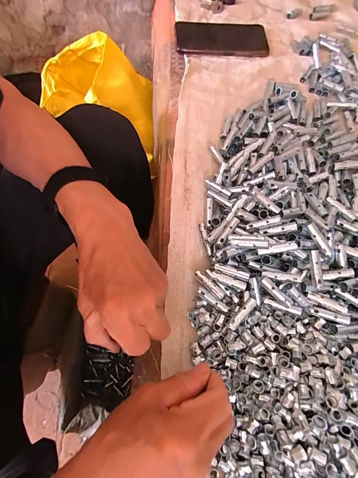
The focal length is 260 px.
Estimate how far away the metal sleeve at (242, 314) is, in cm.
28.2
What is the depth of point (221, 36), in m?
0.460
